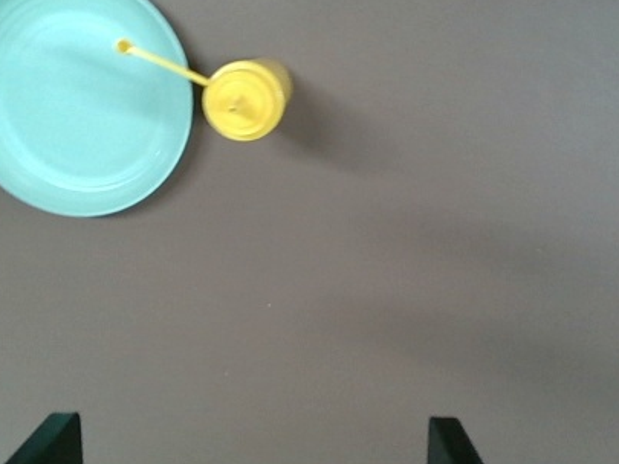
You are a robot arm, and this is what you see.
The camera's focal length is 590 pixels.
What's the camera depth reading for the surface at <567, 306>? 533 millimetres
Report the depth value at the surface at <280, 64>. 466 millimetres
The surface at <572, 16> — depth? 463 millimetres
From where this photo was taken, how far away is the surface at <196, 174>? 507 millimetres
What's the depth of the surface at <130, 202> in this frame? 489 millimetres
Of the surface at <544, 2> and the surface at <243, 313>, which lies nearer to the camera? the surface at <544, 2>
